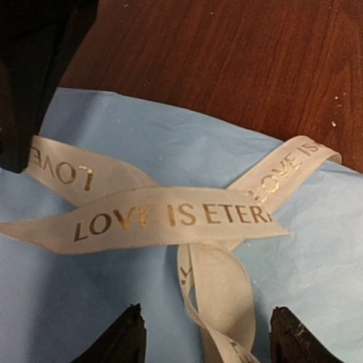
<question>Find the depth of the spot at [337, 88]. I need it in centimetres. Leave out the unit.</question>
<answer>15.4</answer>
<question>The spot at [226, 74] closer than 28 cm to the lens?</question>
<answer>Yep.</answer>
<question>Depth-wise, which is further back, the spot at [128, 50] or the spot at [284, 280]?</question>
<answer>spot at [128, 50]</answer>
